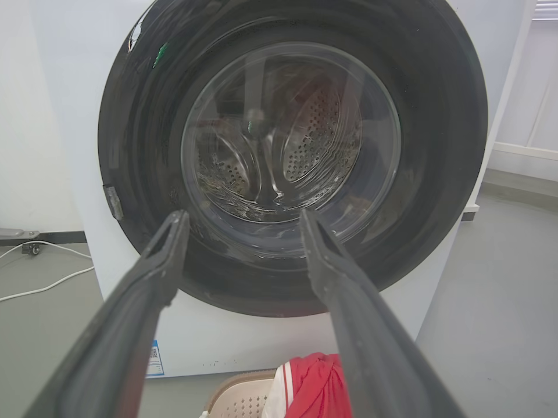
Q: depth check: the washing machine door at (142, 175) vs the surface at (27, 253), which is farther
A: surface at (27, 253)
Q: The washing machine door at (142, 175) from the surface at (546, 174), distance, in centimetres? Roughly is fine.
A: 210
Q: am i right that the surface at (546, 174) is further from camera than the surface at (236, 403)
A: Yes.
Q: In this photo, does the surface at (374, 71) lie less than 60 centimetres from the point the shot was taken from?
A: Yes.
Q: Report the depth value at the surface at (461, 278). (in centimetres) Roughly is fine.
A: 96
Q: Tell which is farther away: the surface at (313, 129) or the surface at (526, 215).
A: surface at (526, 215)
